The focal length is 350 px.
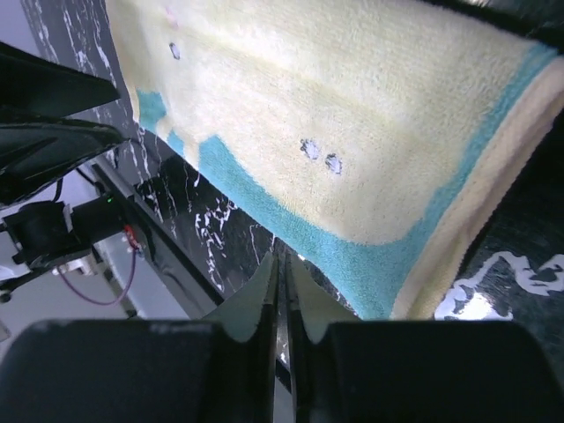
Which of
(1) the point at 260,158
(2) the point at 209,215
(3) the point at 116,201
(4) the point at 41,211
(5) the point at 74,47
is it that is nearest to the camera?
(1) the point at 260,158

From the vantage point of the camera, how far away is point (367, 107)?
12.3cm

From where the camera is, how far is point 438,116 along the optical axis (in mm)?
106

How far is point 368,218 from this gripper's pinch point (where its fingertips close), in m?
0.041

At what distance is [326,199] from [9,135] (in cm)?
17.5

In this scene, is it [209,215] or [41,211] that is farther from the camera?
[41,211]

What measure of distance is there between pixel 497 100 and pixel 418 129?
0.023m

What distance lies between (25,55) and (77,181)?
49.7cm

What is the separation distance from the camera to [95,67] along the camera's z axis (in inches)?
14.90

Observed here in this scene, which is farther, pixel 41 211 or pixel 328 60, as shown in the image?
pixel 41 211

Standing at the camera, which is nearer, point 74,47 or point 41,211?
point 74,47

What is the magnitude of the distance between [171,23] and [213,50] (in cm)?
3.9

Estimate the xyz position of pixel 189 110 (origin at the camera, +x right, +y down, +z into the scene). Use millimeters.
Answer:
(-60, -66, 217)

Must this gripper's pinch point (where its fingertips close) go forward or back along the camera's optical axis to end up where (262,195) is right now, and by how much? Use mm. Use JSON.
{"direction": "forward", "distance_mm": 41}

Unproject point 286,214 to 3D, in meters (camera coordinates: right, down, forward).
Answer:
(0.001, 0.000, 0.178)

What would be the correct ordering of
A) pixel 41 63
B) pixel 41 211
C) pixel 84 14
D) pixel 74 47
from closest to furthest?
pixel 41 63, pixel 84 14, pixel 74 47, pixel 41 211

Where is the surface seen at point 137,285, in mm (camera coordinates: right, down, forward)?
(-324, 155, 754)

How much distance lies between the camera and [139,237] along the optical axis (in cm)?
51.6

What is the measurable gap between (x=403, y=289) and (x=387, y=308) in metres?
0.012

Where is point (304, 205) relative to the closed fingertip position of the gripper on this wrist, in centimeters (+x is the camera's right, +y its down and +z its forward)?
(1.1, -2.4, 1.7)

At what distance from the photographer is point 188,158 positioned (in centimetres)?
23.8

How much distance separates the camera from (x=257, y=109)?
0.557 feet

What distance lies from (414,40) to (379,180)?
0.047 meters

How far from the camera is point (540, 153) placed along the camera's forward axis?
0.102 metres

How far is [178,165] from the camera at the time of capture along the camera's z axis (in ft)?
1.035

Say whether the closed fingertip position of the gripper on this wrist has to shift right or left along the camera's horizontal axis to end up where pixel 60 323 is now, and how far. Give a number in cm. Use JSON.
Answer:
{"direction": "left", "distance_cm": 2.1}

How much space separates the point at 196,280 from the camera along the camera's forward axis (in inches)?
16.51
